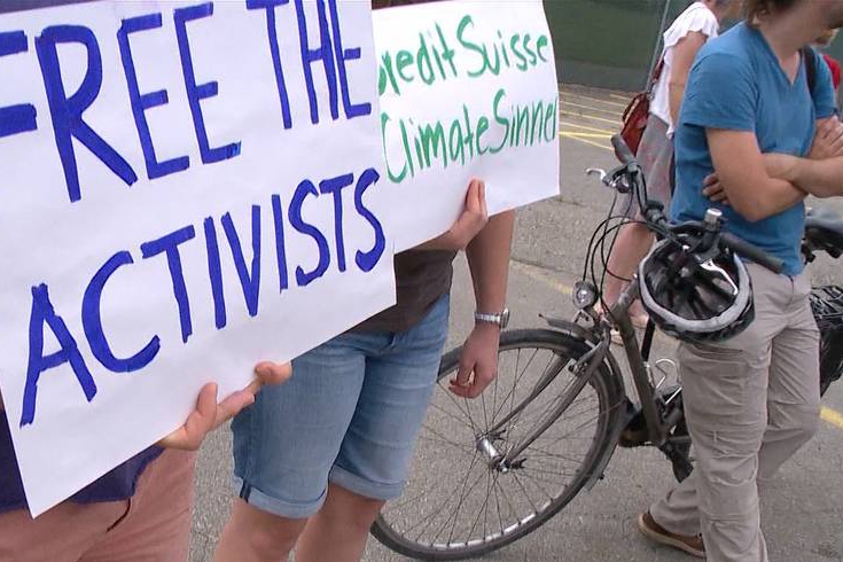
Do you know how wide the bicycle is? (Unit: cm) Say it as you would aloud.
fifty-two centimetres
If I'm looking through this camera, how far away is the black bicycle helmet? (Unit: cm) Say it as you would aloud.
two hundred fifty-three centimetres
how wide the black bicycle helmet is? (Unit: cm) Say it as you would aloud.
twenty-one centimetres
